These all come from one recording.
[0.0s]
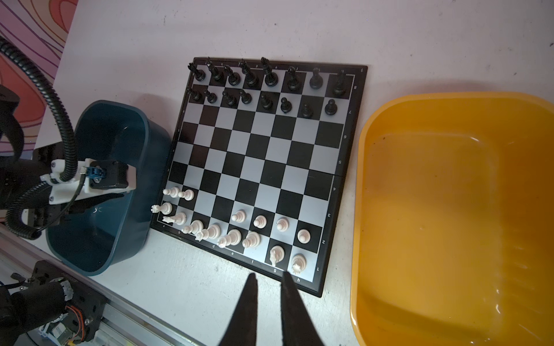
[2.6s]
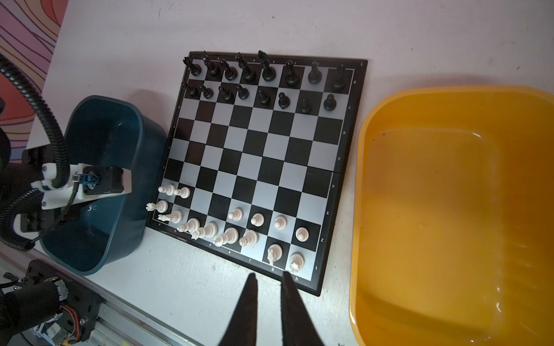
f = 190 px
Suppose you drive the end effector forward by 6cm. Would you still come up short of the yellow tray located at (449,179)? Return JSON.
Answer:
{"value": true}
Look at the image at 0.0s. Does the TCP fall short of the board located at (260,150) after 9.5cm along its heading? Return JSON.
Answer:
{"value": true}
